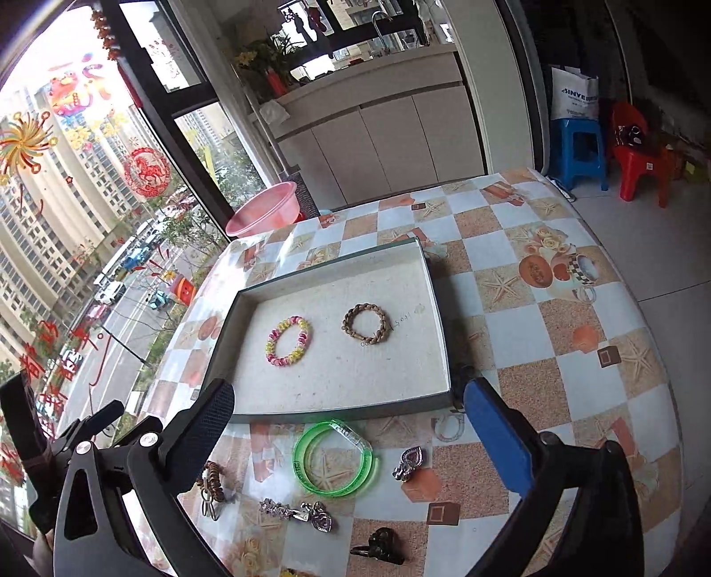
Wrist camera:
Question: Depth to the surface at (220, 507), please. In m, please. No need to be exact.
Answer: 0.22

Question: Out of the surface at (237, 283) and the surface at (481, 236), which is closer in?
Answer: surface at (481, 236)

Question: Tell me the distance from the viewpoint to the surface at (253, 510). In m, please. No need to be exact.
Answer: 0.21

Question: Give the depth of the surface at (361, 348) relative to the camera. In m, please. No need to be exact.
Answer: 0.29

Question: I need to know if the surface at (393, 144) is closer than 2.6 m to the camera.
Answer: Yes

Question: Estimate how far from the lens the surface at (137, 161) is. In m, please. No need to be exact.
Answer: 0.77

